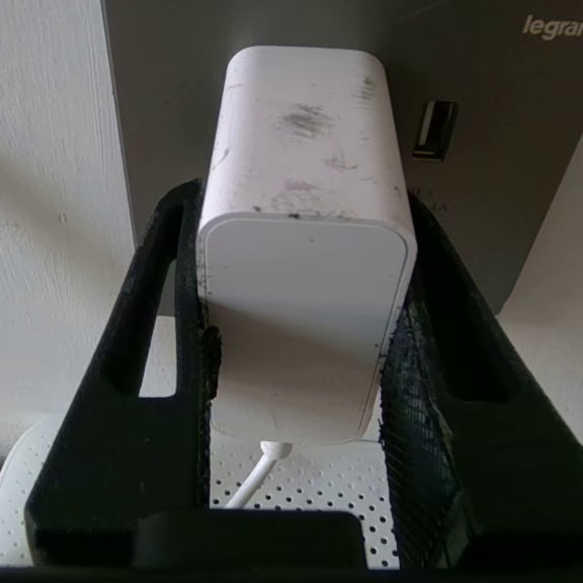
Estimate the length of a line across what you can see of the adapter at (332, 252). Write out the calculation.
Physical span ≈ 3.1 cm
Endpoints: (196, 252), (416, 252)
Span in pixels = 416 − 196 = 220 px
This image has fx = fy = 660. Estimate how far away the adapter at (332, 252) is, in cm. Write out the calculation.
Distance from the camera = focal length × physical span / span in pixels = 660 × 3.1 / 220 = 9.3 cm
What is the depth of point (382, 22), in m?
0.120
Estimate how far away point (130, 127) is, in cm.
13.9
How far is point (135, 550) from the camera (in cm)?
6.6
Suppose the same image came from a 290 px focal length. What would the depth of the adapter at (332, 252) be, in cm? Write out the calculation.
Distance from the camera = focal length × physical span / span in pixels = 290 × 3.1 / 220 = 4.1 cm
